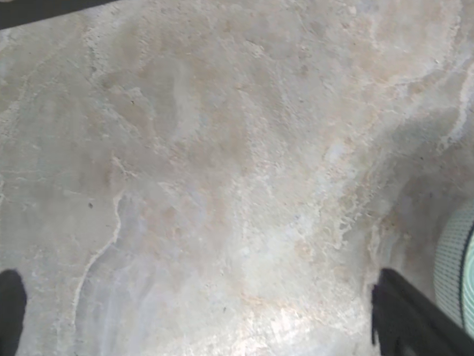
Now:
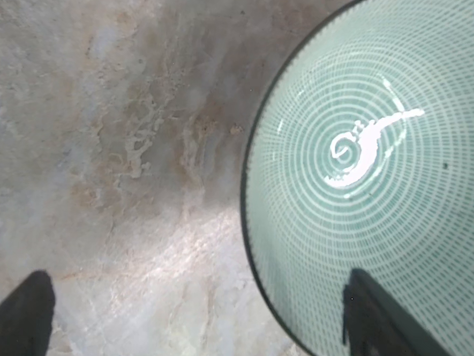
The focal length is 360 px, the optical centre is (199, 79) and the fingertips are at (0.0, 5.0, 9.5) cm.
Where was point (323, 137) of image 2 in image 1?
out of view
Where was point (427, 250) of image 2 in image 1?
out of view
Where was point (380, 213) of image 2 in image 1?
out of view
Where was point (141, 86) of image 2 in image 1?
[351, 187]
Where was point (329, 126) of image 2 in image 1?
out of view
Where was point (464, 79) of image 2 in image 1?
out of view
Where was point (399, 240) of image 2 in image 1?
out of view
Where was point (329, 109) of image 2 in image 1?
out of view
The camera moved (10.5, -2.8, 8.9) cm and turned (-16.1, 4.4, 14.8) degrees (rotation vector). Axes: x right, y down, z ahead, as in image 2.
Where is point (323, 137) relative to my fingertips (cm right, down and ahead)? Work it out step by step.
In image 1: out of view, so can't triangulate
Depth: about 14.7 cm
Right of the camera: about 5.1 cm
Down from the camera: about 2.2 cm
From the fingertips = (right, down, depth) - fingertips = (5.1, 2.2, 14.7) - (0.0, 5.0, 9.5) = (5.1, -2.8, 5.2) cm
Would the fingertips close on that exact spot? no
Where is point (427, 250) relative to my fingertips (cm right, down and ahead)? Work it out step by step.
In image 1: out of view, so can't triangulate
Depth: about 13.7 cm
Right of the camera: about 8.7 cm
Down from the camera: about 6.1 cm
From the fingertips = (right, down, depth) - fingertips = (8.7, 6.1, 13.7) - (0.0, 5.0, 9.5) = (8.7, 1.1, 4.2) cm
Would the fingertips close on that exact spot? no
